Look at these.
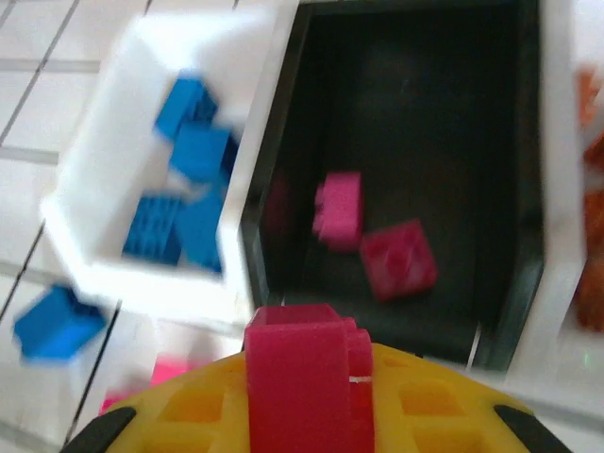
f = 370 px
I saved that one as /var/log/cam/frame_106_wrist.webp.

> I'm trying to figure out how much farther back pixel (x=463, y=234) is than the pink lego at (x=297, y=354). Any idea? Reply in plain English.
Approximately 15.2 cm.
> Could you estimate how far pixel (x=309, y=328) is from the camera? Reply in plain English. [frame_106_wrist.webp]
About 6.2 cm from the camera.
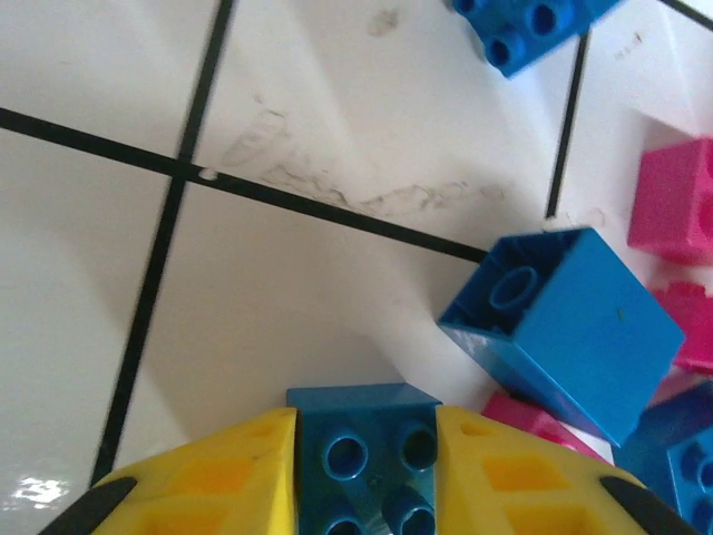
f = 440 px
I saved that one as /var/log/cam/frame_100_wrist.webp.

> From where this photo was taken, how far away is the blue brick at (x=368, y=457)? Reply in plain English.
Maybe 8.5 cm.
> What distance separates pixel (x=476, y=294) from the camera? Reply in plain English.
11.2 cm, roughly.
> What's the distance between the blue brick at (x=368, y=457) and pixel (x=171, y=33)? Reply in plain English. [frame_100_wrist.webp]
About 10.0 cm, straight-line.
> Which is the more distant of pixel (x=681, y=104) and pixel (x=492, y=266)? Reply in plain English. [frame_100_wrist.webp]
Pixel (x=681, y=104) lies farther out.
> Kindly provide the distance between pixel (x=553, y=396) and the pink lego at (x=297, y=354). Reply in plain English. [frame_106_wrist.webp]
The distance is about 18.4 cm.
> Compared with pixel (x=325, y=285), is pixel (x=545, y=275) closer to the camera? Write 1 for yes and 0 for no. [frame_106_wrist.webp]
1
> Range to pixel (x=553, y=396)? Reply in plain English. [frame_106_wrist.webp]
I'd estimate 18.1 cm.
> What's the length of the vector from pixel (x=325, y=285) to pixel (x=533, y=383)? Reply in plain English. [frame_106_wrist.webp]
The distance is about 11.2 cm.
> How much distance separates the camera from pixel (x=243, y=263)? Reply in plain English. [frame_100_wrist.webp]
Looks like 10.2 cm.
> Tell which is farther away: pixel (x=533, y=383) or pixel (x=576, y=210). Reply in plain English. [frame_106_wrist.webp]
Pixel (x=533, y=383) is the more distant one.
